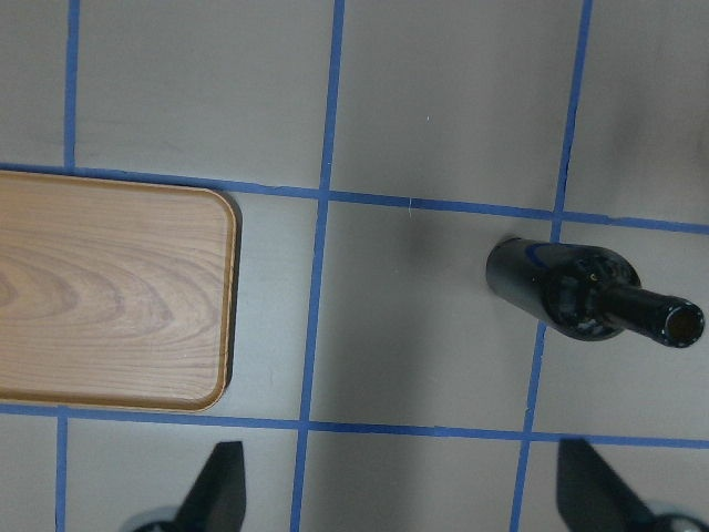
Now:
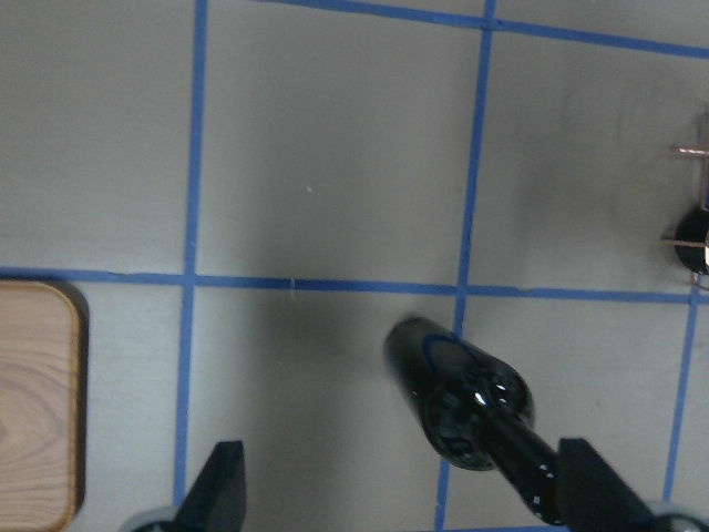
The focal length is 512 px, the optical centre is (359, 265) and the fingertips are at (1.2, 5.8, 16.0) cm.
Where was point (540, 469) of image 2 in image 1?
[662, 308]
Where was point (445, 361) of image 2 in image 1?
[555, 256]
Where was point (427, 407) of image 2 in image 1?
[546, 289]
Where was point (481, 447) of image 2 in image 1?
[602, 311]
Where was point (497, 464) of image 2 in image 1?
[621, 318]
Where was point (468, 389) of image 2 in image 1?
[583, 271]
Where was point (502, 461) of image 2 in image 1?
[625, 315]
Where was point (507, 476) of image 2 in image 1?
[632, 323]
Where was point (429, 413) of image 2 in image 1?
[549, 294]
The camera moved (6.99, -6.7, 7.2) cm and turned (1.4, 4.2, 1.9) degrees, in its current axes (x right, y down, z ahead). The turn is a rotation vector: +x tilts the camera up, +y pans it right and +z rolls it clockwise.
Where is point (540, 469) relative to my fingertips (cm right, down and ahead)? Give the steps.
Match in image 1: (662, 308)
Lens distortion: small
Corrected for the turn = (662, 308) rotated by (-1.4, -4.2, -1.9) degrees = (615, 310)
Disparity in y = 310 - 469 = -159 px
Pixels from centre = 310 - 265 = 45 px
Depth = (focal length · move down - pixels from centre · move ahead) / disparity = (512 · (-6.7) - 45 · 7.2) / (-159) = (-3430.4 - 324) / (-159) = -3754.4 / (-159) = 23.6 cm
Right of the camera = (x - centre x) · depth / focal length = (540 - 359) · 23.6 / 512 = 8.3 cm
Down from the camera = (y - centre y) · depth / focal length = (469 - 265) · 23.6 / 512 = 9.4 cm
Offset = (right, down, depth) - fingertips = (8.3, 9.4, 23.6) - (1.2, 5.8, 16.0) = (7.1, 3.6, 7.6) cm
Between the fingers? no
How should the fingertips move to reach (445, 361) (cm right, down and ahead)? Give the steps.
Match in image 1: (555, 256)
Lens distortion: small
Corrected for the turn = (555, 256) rotated by (-1.4, -4.2, -1.9) degrees = (513, 263)
Disparity in y = 263 - 361 = -98 px
Pixels from centre = 263 - 265 = -2 px
Depth = (focal length · move down - pixels from centre · move ahead) / disparity = (512 · (-6.7) - (-2) · 7.2) / (-98) = (-3430.4 - (-14.4)) / (-98) = -3416 / (-98) = 34.9 cm
Right of the camera = (x - centre x) · depth / focal length = (445 - 359) · 34.9 / 512 = 5.9 cm
Down from the camera = (y - centre y) · depth / focal length = (361 - 265) · 34.9 / 512 = 6.5 cm
Offset = (right, down, depth) - fingertips = (5.9, 6.5, 34.9) - (1.2, 5.8, 16.0) = (4.7, 0.7, 18.9) cm
Between the fingers? no
